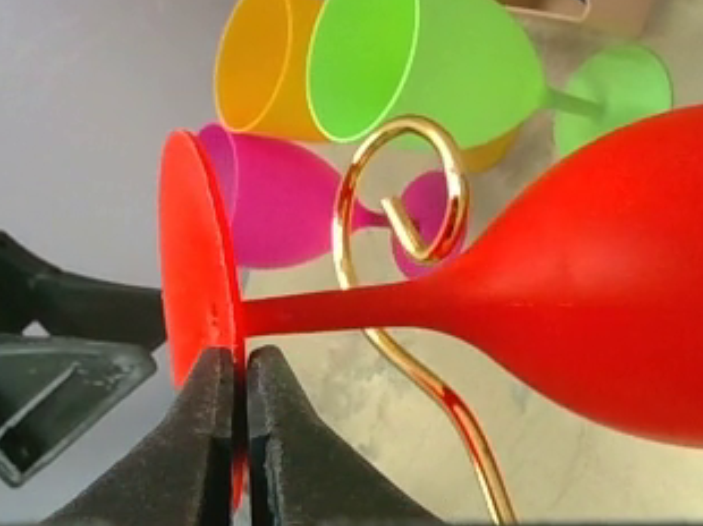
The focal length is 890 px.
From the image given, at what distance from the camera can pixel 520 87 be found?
0.413 metres

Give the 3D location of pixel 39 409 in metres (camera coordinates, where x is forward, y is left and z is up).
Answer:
(0.372, 0.135, -0.063)

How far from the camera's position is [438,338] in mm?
582

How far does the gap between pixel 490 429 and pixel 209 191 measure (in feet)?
1.359

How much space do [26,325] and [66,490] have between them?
17.29 inches

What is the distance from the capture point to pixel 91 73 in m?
0.708

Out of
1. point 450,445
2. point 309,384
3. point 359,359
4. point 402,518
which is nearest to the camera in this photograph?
point 402,518

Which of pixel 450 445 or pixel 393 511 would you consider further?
pixel 450 445

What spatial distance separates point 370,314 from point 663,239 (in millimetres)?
52

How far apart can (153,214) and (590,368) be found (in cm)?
65.6

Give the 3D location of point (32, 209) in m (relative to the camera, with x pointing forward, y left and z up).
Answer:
(0.718, 0.265, 0.044)

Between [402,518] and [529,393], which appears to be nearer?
[402,518]

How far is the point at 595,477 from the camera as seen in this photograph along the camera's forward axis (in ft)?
1.557

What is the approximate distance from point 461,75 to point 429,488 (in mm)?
295

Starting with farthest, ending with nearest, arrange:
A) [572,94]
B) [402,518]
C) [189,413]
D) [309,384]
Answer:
[309,384] > [572,94] > [189,413] > [402,518]

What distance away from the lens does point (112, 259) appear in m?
0.771

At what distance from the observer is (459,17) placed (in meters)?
0.378

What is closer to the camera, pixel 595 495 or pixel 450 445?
pixel 595 495

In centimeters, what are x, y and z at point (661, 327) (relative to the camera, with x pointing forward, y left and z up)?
(15.2, -5.0, -1.1)

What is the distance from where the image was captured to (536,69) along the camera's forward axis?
1.381 ft

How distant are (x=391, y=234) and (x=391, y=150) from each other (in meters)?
0.062

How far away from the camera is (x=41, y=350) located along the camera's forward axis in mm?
363

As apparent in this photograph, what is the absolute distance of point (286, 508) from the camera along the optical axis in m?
0.081
